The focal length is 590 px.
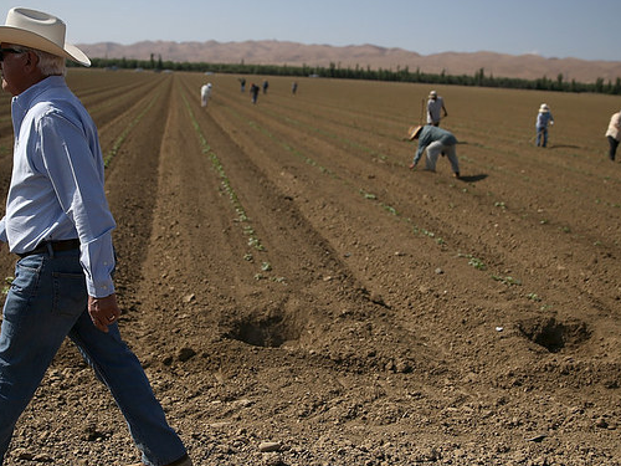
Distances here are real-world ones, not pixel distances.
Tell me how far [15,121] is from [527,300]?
17.1 ft

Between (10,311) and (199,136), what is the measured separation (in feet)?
57.3

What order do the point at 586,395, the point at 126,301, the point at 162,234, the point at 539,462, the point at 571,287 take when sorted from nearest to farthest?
the point at 539,462 → the point at 586,395 → the point at 126,301 → the point at 571,287 → the point at 162,234

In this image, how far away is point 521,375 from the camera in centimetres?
472

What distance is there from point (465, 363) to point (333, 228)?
166 inches

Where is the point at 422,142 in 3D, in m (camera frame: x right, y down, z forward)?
(2.53, -2.05, 13.41)

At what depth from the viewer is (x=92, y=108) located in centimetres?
3042

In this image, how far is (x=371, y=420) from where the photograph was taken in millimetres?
3953

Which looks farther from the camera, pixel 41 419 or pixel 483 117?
pixel 483 117

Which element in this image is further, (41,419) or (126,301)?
(126,301)

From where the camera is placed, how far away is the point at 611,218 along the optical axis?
10.5m

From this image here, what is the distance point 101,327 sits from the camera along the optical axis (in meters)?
2.56

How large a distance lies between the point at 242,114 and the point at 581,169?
17556mm

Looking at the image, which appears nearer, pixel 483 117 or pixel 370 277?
pixel 370 277

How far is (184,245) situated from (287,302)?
243cm

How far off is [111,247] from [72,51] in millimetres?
966

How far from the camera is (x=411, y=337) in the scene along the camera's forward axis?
5.35 meters

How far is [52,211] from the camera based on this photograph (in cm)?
261

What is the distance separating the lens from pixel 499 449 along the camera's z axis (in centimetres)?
366

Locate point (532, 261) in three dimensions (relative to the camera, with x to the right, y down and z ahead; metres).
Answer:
(2.88, 0.37, 7.78)

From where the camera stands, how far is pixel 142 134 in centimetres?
1965

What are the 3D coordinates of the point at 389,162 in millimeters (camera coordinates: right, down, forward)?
(2062, -1857, 15528)

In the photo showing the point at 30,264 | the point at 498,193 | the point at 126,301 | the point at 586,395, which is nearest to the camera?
the point at 30,264
